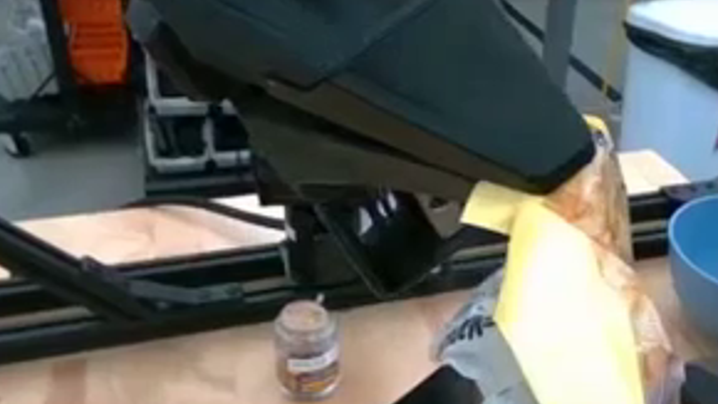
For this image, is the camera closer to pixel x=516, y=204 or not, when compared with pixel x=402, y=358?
yes

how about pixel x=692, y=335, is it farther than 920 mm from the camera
no

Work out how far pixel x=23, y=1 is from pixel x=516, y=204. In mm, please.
2622

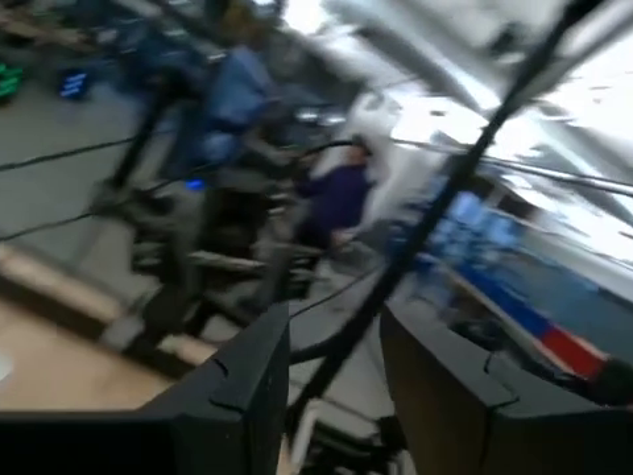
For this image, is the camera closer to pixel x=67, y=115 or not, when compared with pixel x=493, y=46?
no

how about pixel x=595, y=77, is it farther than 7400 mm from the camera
no

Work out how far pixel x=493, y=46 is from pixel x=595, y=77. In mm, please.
833

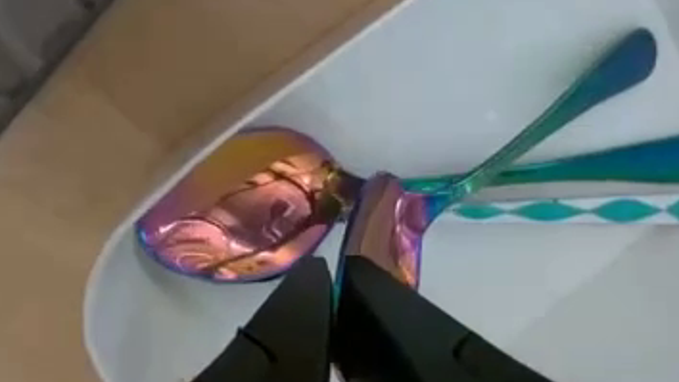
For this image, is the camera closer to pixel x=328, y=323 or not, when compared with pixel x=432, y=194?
yes

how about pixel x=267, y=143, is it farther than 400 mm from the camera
no

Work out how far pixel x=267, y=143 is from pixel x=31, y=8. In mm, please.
74

